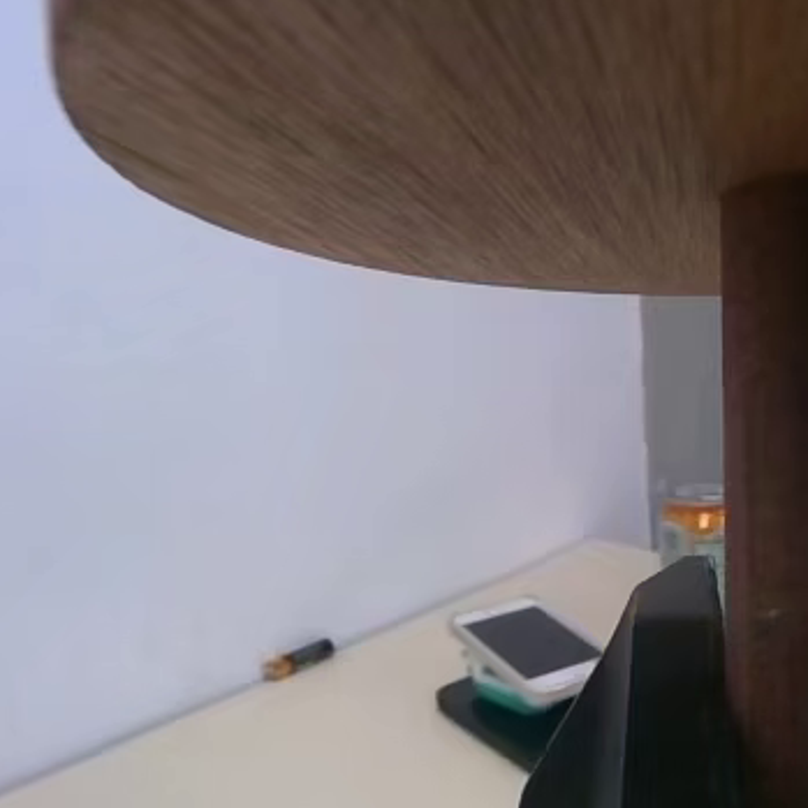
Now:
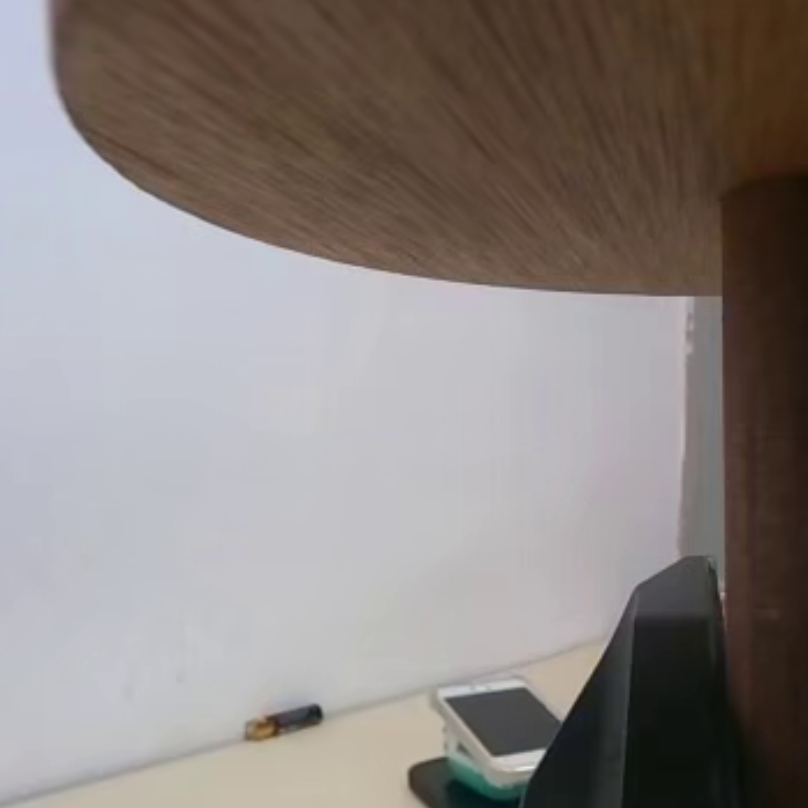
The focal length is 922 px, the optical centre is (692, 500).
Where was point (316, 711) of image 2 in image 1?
[327, 645]
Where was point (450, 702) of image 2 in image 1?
[469, 629]
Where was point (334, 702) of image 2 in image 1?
[343, 634]
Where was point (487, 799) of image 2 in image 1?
[517, 715]
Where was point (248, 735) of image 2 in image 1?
[267, 675]
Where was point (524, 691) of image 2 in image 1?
[535, 609]
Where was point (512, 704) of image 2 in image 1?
[527, 624]
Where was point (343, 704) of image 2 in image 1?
[352, 635]
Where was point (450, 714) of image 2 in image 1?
[471, 639]
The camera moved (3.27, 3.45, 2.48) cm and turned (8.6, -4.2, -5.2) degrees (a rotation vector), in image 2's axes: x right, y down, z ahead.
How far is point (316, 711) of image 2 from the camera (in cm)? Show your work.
Match in image 1: (327, 645)
Lens distortion: small
With the camera's turn undone = (327, 645) rotated by (-8.6, 4.2, 5.2) degrees = (375, 754)
Disparity in x = 375 - 316 = 59 px
Pixels from centre = 375 - 692 = -317 px
Depth = (focal length * move right - pixels from centre * move ahead) / disparity = (922 * 3.27 - (-317) * 2.48) / 59 = (3014.94 - (-786.16)) / 59 = 3801.1 / 59 = 64.4 cm
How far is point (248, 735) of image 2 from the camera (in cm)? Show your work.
Match in image 1: (267, 675)
Lens distortion: small
With the camera's turn undone = (267, 675) rotated by (-8.6, 4.2, 5.2) degrees = (312, 778)
Disparity in x = 312 - 248 = 64 px
Pixels from centre = 312 - 692 = -380 px
Depth = (focal length * move right - pixels from centre * move ahead) / disparity = (922 * 3.27 - (-380) * 2.48) / 64 = (3014.94 - (-942.4)) / 64 = 3957.34 / 64 = 61.8 cm
